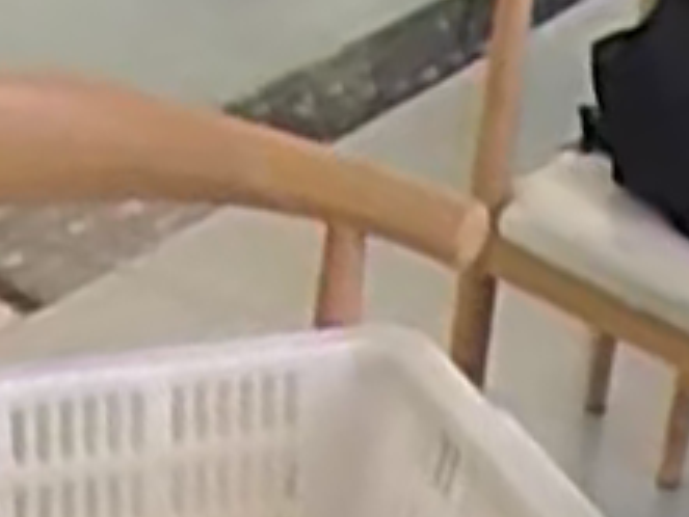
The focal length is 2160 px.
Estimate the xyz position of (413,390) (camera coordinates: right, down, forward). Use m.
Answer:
(0.035, 0.067, 1.095)

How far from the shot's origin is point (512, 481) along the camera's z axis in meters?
1.119

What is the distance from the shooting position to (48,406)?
1039 mm

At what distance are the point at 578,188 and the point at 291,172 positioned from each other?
0.774 metres

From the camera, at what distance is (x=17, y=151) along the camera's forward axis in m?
1.125

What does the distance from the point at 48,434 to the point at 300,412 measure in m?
0.129

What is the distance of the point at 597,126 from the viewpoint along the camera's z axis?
1.849 metres

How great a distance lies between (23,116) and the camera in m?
1.105

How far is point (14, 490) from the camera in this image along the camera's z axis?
1061 millimetres

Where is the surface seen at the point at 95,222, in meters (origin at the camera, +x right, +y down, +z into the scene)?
(-0.317, -0.045, 2.760)

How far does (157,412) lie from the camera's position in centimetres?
106.5

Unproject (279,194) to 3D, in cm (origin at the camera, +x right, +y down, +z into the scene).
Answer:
(-3.3, -3.2, 110.7)

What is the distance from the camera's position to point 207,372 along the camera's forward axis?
1.074 meters

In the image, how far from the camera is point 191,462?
108.3 cm
